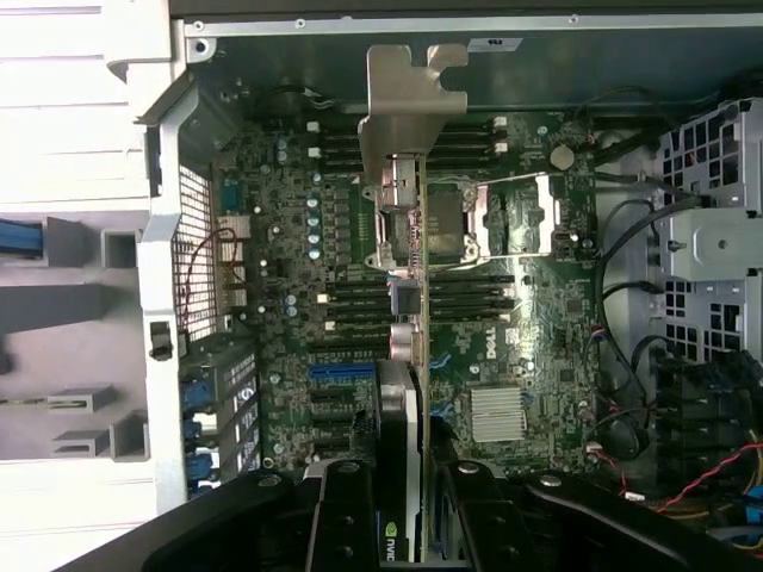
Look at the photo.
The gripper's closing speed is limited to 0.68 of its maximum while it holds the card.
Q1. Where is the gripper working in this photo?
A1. Inside an open computer case

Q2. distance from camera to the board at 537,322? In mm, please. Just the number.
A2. 391

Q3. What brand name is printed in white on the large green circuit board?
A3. Dell

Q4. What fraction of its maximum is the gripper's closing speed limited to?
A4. The gripper's closing speed is limited to 0.68 of its maximum.

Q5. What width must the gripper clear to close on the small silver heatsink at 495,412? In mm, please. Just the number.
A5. 44

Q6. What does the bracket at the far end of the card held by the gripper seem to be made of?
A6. It seems to be made of metal.

